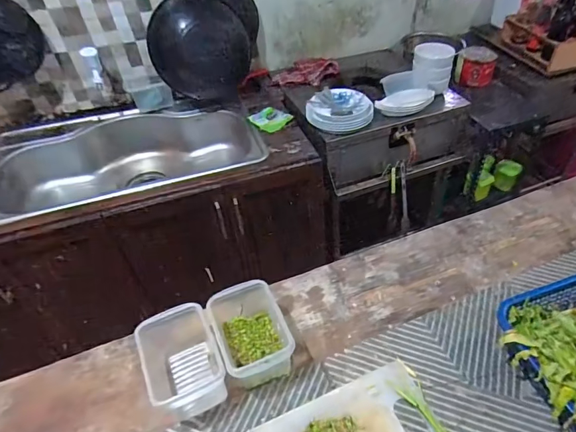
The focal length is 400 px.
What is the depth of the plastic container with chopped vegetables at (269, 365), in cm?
67.8
